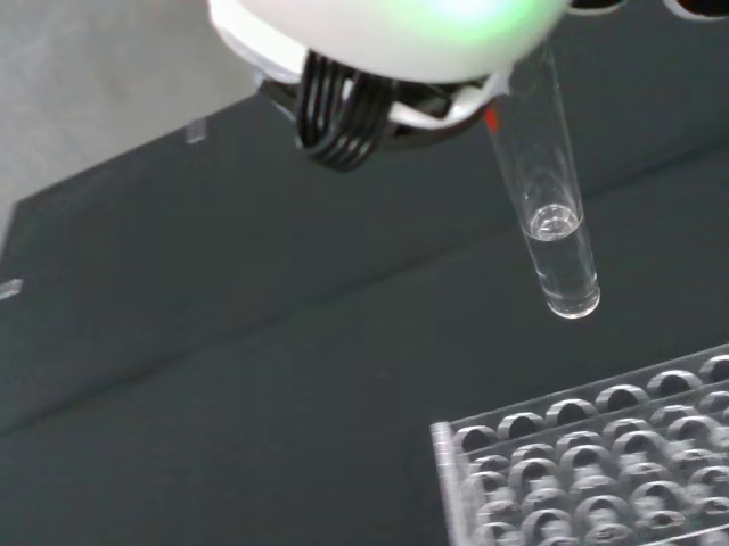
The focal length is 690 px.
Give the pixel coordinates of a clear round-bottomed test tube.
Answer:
(547,217)

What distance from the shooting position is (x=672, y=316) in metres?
0.423

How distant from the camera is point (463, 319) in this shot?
478 mm

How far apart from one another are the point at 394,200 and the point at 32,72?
0.727 meters

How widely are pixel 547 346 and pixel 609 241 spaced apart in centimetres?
9.1

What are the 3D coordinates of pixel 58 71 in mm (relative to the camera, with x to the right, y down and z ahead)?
(-456, -301, 1038)

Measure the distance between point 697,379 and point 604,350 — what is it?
5.8 centimetres

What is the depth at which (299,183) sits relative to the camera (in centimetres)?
64.1

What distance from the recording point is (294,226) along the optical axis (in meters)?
0.605

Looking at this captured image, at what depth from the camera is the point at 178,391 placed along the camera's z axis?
53.2 cm

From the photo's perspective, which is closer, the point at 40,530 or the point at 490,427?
the point at 490,427

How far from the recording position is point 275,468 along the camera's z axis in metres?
0.457

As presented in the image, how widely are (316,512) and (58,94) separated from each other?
87.7 centimetres

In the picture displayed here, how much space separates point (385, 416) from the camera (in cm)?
45.1

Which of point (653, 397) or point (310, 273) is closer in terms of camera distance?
point (653, 397)

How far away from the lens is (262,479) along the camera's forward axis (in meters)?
0.455

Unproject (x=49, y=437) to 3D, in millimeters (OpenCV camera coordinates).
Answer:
(-249, 128, 551)

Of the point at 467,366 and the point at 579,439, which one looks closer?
the point at 579,439
